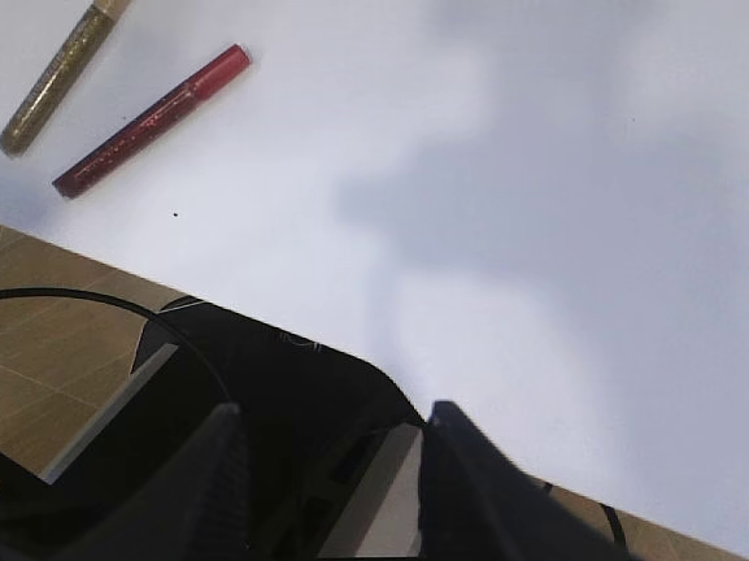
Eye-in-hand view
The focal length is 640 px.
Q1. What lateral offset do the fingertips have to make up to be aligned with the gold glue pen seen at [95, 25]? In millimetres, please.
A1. left: 123

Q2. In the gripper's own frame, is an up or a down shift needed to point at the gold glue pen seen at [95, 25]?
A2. up

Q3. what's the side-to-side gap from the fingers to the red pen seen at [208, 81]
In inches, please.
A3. left: 2.3

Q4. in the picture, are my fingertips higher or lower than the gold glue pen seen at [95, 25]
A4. lower

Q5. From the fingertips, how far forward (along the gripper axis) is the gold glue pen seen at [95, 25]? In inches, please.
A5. 11.1

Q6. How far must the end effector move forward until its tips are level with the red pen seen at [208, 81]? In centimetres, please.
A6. 25.4

